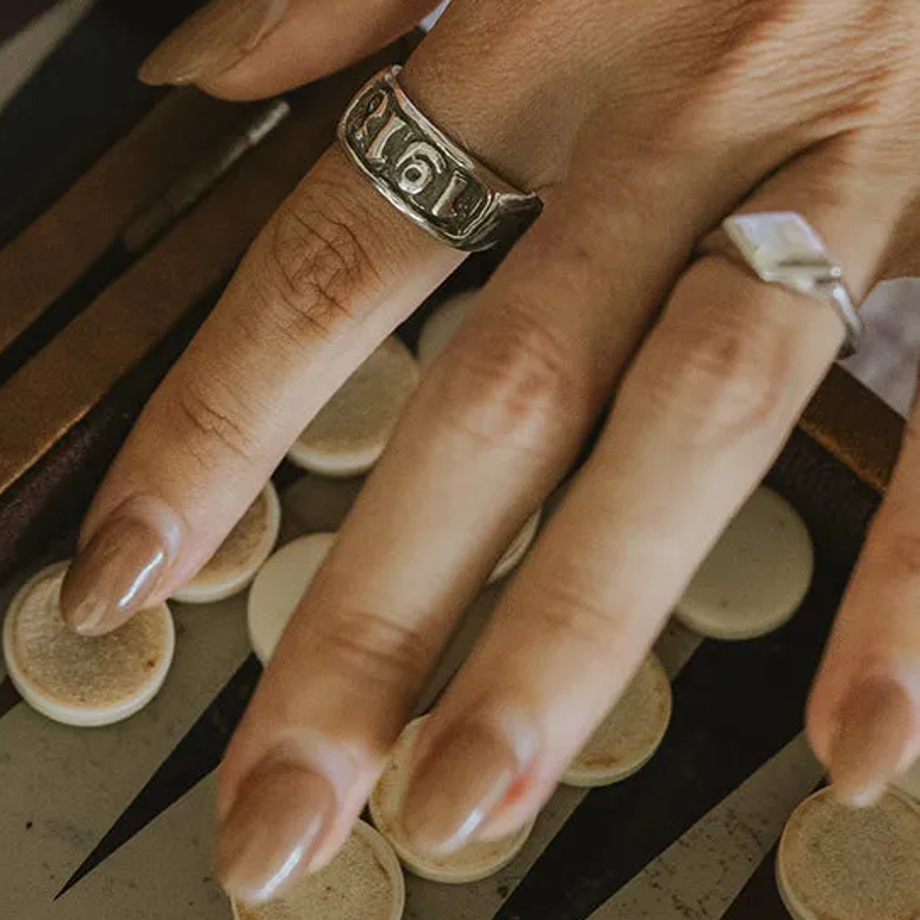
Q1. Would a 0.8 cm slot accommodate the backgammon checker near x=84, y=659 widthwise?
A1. no

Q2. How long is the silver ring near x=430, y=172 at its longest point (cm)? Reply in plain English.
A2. From one end to the other, the silver ring near x=430, y=172 is roughly 2.4 cm.

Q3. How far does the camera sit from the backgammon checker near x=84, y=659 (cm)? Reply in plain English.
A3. Measured from the camera, the backgammon checker near x=84, y=659 is 31.2 cm away.

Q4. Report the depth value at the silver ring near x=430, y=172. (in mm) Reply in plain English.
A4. The silver ring near x=430, y=172 lies at roughly 301 mm from the camera.

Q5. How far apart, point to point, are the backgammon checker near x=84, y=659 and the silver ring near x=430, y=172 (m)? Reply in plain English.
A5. The direct distance between the backgammon checker near x=84, y=659 and the silver ring near x=430, y=172 works out to 0.069 m.

